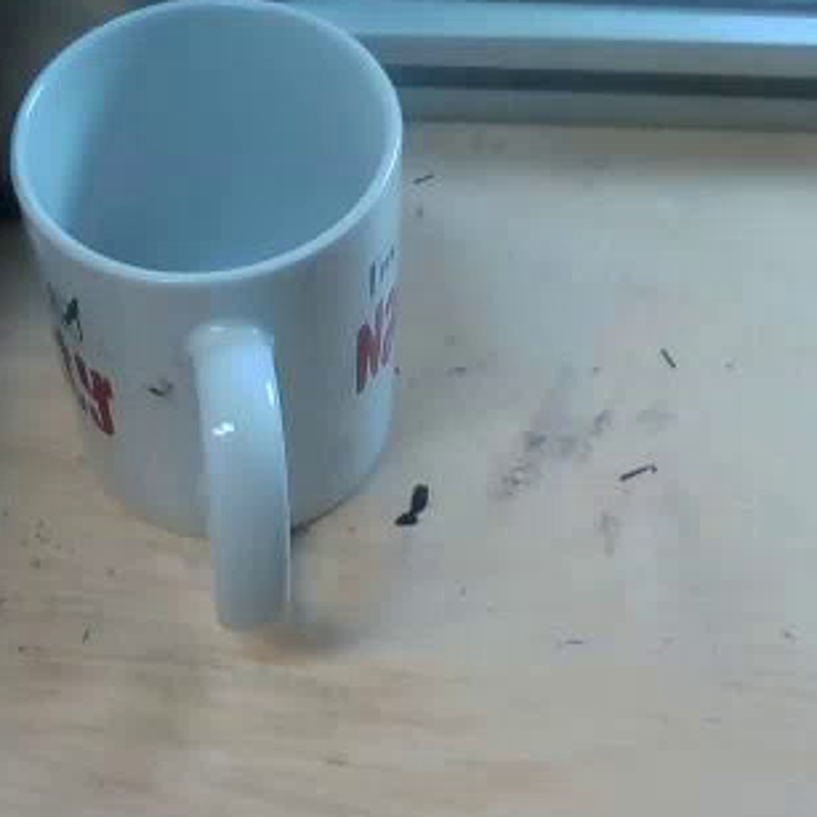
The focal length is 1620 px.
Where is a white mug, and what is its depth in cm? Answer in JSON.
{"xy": [208, 145], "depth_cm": 39.0}
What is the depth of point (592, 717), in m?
0.377
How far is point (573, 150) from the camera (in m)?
0.465
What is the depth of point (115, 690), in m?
0.389
